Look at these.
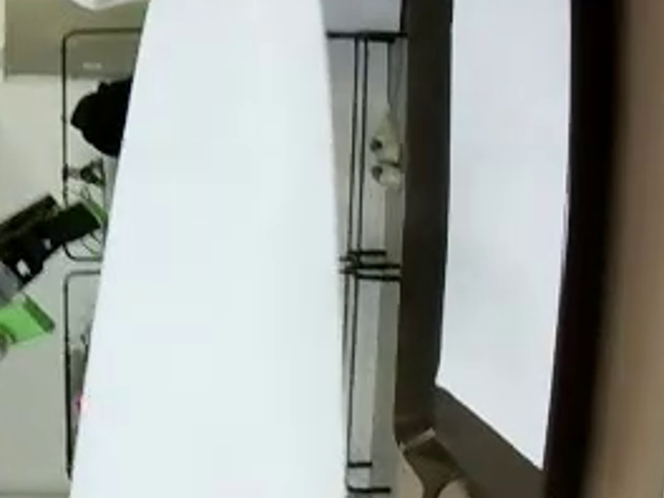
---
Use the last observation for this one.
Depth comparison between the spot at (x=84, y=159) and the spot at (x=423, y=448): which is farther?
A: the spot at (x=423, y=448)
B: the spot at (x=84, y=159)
B
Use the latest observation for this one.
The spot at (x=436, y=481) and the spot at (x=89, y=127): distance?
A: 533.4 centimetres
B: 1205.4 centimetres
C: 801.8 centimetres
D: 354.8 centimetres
D
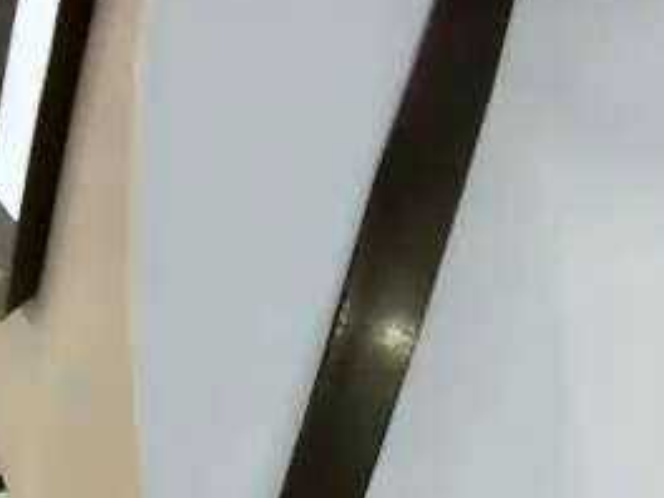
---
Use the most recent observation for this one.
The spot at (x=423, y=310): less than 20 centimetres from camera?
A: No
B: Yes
A
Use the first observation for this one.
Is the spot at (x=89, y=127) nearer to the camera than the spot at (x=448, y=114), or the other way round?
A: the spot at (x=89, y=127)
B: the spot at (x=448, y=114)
B
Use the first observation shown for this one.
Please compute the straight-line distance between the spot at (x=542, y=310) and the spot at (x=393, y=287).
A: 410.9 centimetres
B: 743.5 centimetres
A
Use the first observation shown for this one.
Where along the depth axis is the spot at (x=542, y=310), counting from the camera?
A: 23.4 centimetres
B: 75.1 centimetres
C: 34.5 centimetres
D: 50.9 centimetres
D
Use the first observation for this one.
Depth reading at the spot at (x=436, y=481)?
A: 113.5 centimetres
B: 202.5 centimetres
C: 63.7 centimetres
C
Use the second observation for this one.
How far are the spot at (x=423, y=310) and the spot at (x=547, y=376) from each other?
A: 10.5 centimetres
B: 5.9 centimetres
B
